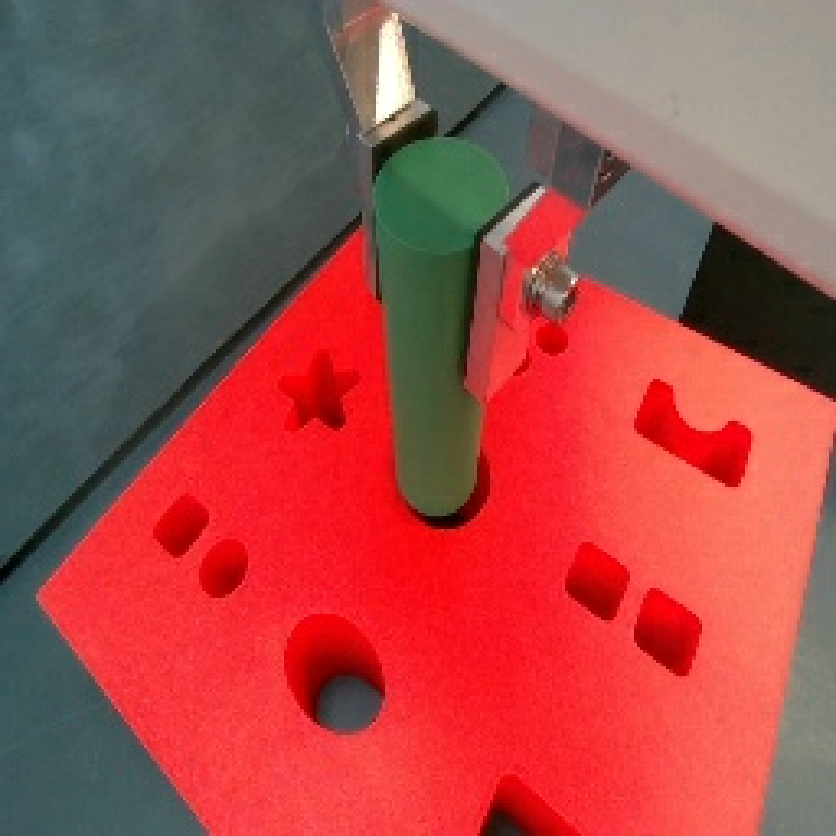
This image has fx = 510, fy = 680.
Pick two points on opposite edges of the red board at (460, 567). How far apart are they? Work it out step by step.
Actual span: about 25.0 cm
Edge pixels: (117, 502), (794, 631)
Apparent span = sqrt((794 - 117)^2 + (631 - 502)^2) = 689 px
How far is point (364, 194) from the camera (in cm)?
13.6
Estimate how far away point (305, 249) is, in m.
0.34
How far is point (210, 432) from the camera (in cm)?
22.1
